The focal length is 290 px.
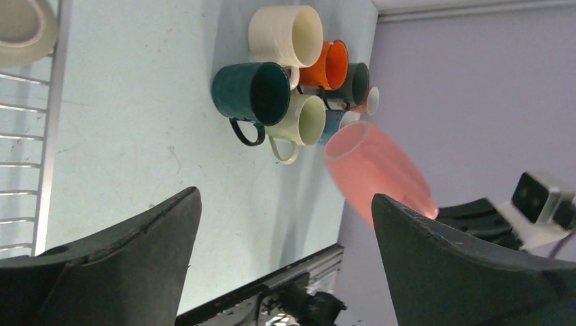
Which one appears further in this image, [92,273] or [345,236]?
[345,236]

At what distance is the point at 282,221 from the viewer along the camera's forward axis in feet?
2.132

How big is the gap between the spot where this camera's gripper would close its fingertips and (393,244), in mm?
57

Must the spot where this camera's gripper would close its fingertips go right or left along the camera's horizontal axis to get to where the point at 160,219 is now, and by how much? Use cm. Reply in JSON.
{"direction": "left", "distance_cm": 4.5}

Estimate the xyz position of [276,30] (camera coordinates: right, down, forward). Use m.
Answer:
(-0.020, -0.199, 0.434)

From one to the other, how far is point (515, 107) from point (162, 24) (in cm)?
77.2

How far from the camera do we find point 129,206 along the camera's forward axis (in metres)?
0.366

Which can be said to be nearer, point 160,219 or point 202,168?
point 160,219

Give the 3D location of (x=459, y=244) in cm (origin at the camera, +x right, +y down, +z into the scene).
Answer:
(4.5, 2.2, 7.7)

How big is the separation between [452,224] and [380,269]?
655 millimetres

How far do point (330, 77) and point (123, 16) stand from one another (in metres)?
0.357

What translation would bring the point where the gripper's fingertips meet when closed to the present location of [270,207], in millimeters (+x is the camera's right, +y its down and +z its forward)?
(-39, 72, 454)

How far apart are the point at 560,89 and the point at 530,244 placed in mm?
583

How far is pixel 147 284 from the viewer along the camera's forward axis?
96mm

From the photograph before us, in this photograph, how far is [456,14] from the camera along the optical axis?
0.753 meters

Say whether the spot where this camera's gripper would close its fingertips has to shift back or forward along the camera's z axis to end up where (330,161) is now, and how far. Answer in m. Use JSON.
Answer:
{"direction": "forward", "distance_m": 0.139}

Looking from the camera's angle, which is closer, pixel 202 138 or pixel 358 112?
pixel 202 138

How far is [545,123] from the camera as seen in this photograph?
0.657 meters

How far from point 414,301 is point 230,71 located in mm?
380

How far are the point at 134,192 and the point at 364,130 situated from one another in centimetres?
29.0

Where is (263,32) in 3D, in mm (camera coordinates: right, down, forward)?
(-39, -201, 445)

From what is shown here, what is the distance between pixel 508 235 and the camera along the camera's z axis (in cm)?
27.1

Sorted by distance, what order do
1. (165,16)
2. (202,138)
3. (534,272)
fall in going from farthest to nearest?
(202,138), (165,16), (534,272)

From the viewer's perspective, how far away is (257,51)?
0.465 metres

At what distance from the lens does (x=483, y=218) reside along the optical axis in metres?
0.291

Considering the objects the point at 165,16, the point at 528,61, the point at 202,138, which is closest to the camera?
the point at 165,16

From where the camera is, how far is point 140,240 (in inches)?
3.62
